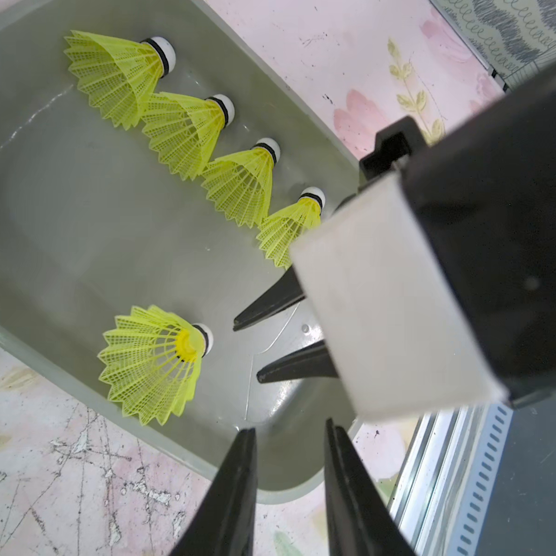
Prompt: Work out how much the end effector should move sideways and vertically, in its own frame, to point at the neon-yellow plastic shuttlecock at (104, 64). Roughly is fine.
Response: 14 cm to the left, then 11 cm up

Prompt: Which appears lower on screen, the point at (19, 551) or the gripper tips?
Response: The point at (19, 551)

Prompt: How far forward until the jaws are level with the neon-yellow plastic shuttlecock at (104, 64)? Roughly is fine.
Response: Around 22 cm

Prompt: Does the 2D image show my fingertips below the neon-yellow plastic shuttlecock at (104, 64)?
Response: Yes

